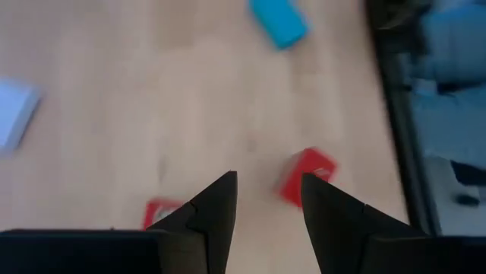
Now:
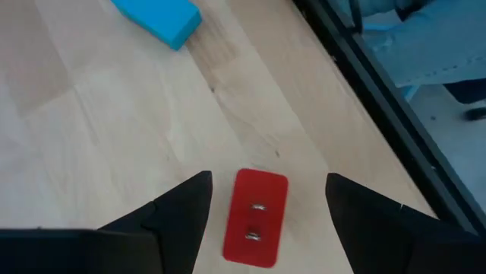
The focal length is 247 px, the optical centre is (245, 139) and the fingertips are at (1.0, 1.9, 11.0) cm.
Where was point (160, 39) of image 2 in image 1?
[272, 38]
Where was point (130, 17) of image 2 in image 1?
[258, 15]
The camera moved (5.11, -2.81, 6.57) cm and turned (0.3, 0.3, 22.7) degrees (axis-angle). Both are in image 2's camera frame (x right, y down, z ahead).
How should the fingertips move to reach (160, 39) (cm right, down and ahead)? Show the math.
In image 1: (272, 38)
Lens distortion: small
With the camera's turn undone = (272, 38) rotated by (-0.3, -0.3, -22.7) degrees = (230, 37)
Parallax in x = 230 − 160 = 70 px
Pixels from centre = 230 − 245 = -15 px
Depth = (focal length × move right − pixels from centre × move ahead) ÷ parallax = (247 × 5.11 − (-15) × 6.57) ÷ 70 = (1262.17 − (-98.55)) ÷ 70 = 1360.72 ÷ 70 = 19.4 cm
Right of the camera = (x − centre x) × depth ÷ focal length = (160 − 245) × 19.4 ÷ 247 = -6.7 cm
Down from the camera = (y − centre y) × depth ÷ focal length = (39 − 139) × 19.4 ÷ 247 = -7.9 cm
Offset = (right, down, depth) − fingertips = (-6.7, -7.9, 19.4) − (1.0, 1.9, 11.0) = (-7.7, -9.8, 8.4) cm
Would the fingertips close on that exact spot? no
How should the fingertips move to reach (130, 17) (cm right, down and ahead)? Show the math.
In image 1: (258, 15)
Lens distortion: small
With the camera's turn undone = (258, 15) rotated by (-0.3, -0.3, -22.7) degrees = (208, 21)
Parallax in x = 208 − 130 = 78 px
Pixels from centre = 208 − 245 = -37 px
Depth = (focal length × move right − pixels from centre × move ahead) ÷ parallax = (247 × 5.11 − (-37) × 6.57) ÷ 78 = (1262.17 − (-243.09)) ÷ 78 = 1505.26 ÷ 78 = 19.3 cm
Right of the camera = (x − centre x) × depth ÷ focal length = (130 − 245) × 19.3 ÷ 247 = -9.0 cm
Down from the camera = (y − centre y) × depth ÷ focal length = (17 − 139) × 19.3 ÷ 247 = -9.5 cm
Offset = (right, down, depth) − fingertips = (-9.0, -9.5, 19.3) − (1.0, 1.9, 11.0) = (-10.0, -11.4, 8.3) cm
Would the fingertips close on that exact spot? no
